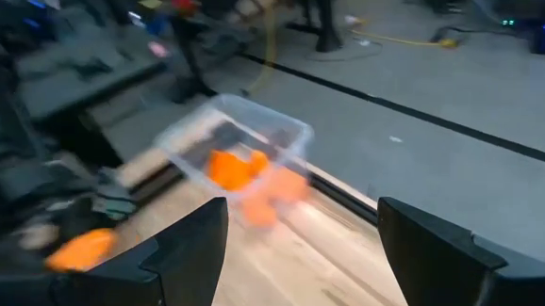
depth at the spot at pixel x=264, y=48 - 3.40m
the spot at pixel x=43, y=218 observed depth - 0.37m
the spot at pixel x=442, y=9 observed depth - 3.14m
the spot at pixel x=524, y=57 depth (from camera) - 2.31m
camera depth of the spot at pixel x=231, y=252 - 0.54m
the spot at pixel x=129, y=139 observed depth - 2.53m
